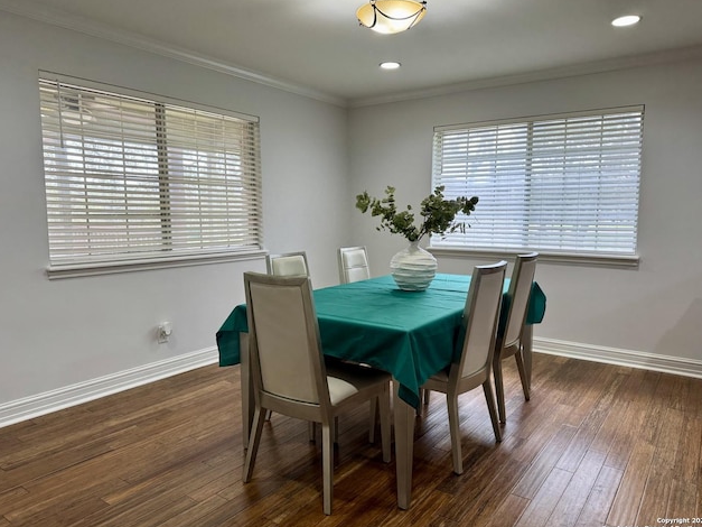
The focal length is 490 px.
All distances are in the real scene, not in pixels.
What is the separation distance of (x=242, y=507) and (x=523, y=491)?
1.24 metres

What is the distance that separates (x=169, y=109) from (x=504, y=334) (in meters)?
2.91

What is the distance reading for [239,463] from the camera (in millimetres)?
2434

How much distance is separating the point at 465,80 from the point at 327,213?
1.90m

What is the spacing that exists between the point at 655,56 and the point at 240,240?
3.64 metres

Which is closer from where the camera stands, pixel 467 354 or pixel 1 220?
pixel 467 354

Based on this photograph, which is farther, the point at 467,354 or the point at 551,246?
the point at 551,246

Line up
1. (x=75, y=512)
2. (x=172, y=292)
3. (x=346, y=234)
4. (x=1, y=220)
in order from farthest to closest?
(x=346, y=234), (x=172, y=292), (x=1, y=220), (x=75, y=512)

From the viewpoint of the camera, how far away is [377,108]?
5.21 m

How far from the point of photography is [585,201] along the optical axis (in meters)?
4.12

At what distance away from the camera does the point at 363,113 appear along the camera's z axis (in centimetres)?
533

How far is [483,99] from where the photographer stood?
4542 millimetres

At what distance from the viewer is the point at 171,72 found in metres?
3.65

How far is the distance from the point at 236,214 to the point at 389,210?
1.85m

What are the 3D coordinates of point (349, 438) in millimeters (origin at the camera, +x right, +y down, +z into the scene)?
(-6, 984, 2725)

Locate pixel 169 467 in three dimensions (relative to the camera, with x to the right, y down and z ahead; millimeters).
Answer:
(-898, 1006, 2403)

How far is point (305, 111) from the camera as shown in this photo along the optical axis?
486 centimetres

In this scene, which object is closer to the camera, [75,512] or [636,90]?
[75,512]

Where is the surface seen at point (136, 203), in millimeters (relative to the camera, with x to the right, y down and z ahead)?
(-1558, -434, 3519)

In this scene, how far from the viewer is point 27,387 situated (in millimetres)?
2998

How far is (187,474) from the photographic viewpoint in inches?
91.8

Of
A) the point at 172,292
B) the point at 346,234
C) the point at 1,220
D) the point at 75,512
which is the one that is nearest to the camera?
the point at 75,512

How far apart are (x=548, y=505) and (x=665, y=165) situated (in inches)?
115
